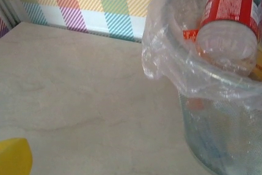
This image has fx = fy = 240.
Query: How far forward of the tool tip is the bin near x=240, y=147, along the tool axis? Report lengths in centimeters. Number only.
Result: 16.3
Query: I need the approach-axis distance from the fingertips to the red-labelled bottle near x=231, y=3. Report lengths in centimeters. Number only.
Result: 18.6
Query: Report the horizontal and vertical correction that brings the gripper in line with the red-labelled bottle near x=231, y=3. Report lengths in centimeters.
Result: 8.7 to the right and 1.3 up
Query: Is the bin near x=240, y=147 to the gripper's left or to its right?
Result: right
